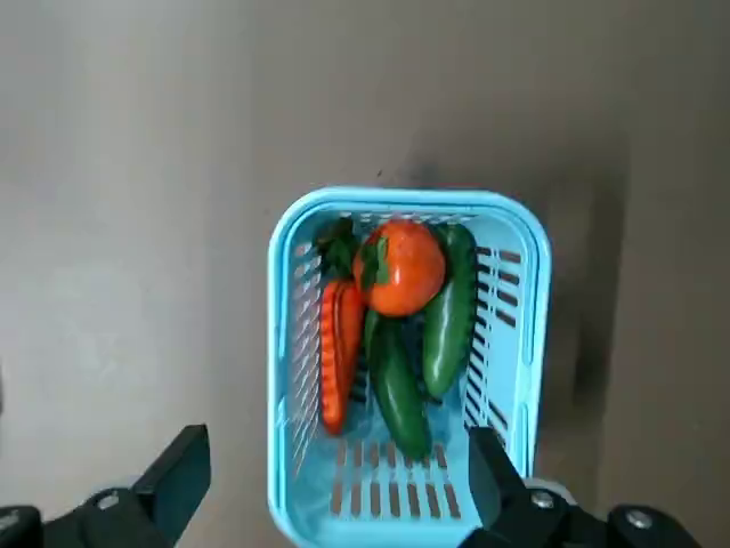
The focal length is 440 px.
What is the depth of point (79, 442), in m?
0.488
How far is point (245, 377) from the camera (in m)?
0.477
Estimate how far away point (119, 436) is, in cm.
48.7
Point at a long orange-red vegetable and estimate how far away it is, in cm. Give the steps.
Pixel: (339, 343)
Edges: (319, 356), (356, 356)
Size in pixels = 356 - 319 = 37 px
Physical size: about 3.8 cm
Distance from the camera = focal length * physical size / size in pixels = 440 * 3.8 / 37 = 45.2 cm
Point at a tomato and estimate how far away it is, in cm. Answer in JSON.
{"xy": [402, 267], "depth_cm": 37.6}
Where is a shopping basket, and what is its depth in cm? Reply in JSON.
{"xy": [525, 343], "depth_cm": 32.7}
